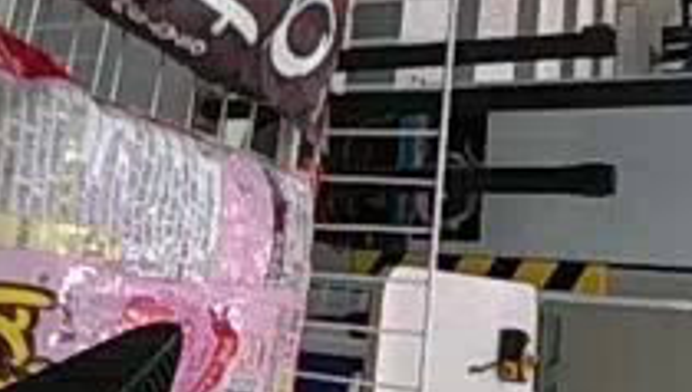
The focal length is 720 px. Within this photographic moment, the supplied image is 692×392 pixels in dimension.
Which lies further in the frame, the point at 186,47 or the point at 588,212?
the point at 588,212

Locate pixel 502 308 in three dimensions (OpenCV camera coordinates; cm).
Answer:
(24.4, 17.3, 109.9)

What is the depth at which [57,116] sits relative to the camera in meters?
0.240

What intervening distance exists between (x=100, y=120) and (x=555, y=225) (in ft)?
6.024

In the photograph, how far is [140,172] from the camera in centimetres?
26.1

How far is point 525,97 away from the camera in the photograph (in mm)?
1354

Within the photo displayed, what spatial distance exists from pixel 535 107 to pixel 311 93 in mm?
1067

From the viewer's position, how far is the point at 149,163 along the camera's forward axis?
265 mm

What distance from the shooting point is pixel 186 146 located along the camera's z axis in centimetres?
28.5

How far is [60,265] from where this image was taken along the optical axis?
234 mm

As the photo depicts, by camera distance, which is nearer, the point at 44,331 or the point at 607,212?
the point at 44,331

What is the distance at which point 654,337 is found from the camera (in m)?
1.791

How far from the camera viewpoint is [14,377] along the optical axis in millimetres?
221

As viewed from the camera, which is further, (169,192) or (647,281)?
(647,281)

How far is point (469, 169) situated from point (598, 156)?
1.708 ft

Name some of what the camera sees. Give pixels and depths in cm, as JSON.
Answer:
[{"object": "pink bag", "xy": [100, 228], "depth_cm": 24.7}]

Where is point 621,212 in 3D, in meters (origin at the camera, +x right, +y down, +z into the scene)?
(0.752, 0.048, 1.874)

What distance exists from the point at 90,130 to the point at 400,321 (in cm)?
59.5
